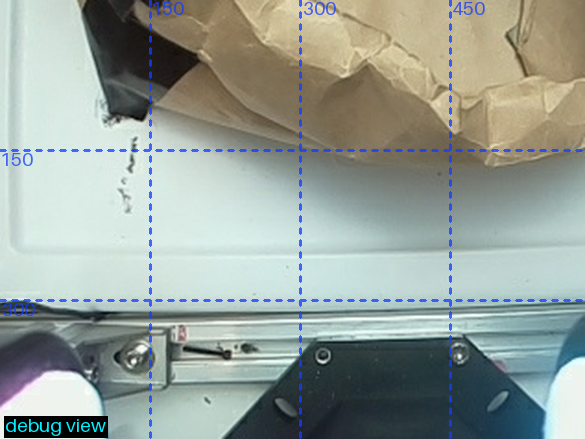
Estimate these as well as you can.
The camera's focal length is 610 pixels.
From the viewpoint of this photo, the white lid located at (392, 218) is 11 in away.
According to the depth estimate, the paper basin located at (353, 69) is 7 in from the camera.
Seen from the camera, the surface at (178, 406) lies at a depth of 12 in.
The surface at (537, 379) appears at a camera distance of 11 in.
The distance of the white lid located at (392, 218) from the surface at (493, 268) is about 2 in.
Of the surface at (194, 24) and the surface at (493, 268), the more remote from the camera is the surface at (493, 268).
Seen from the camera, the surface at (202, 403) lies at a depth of 12 in.
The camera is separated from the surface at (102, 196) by 11 in.
